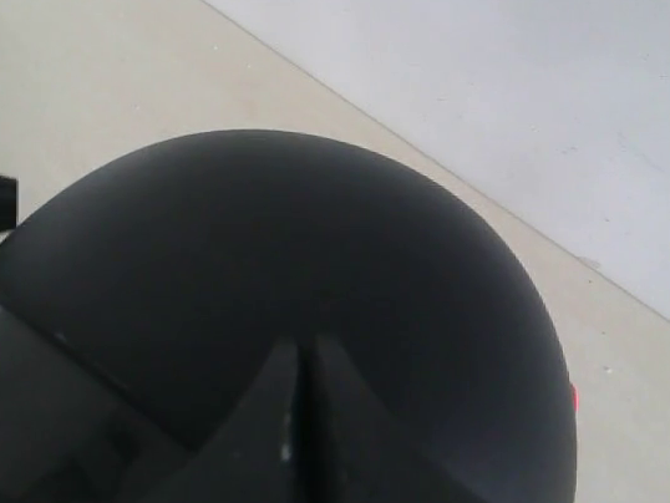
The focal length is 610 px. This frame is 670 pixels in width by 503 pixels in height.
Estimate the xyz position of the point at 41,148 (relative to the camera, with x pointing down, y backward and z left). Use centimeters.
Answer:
(-11.1, -65.1, 31.8)

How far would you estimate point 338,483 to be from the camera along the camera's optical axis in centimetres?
7.2

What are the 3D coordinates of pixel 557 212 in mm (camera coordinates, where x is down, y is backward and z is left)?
(-40, -630, -223)

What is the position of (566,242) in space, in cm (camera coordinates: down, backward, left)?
(-1.0, -64.6, -23.7)

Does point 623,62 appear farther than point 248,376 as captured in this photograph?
Yes

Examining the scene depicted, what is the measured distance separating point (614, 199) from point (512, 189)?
0.106 meters

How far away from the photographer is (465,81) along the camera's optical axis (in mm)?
607

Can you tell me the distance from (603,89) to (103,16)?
0.619 m

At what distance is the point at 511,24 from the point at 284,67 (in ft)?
1.048

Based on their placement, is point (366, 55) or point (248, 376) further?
point (366, 55)

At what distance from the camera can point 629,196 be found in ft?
1.842

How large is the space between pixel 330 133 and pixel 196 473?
65.7 cm

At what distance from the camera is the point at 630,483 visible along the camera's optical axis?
0.522 metres

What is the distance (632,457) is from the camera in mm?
534

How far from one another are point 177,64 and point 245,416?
735mm

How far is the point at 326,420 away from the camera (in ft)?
0.288

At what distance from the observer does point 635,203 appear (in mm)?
562

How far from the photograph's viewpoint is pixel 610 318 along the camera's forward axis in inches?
24.00

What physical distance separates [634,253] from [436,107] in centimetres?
23.9

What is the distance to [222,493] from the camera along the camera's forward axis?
6.8cm

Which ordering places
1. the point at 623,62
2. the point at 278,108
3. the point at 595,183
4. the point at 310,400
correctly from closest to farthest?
the point at 310,400 < the point at 623,62 < the point at 595,183 < the point at 278,108

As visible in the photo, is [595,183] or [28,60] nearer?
[595,183]

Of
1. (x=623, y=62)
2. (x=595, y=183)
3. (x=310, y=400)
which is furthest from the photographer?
(x=595, y=183)
